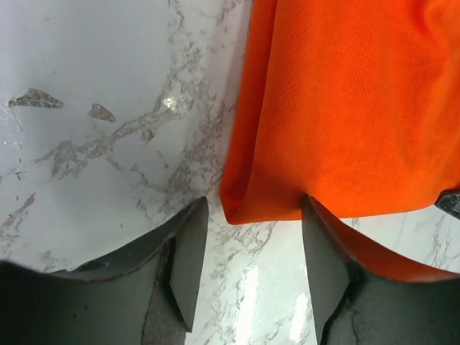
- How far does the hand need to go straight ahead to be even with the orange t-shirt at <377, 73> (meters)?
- 0.066 meters
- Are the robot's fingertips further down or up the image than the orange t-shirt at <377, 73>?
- down
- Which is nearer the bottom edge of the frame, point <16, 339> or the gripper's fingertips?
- point <16, 339>
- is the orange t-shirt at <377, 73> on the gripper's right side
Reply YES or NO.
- YES
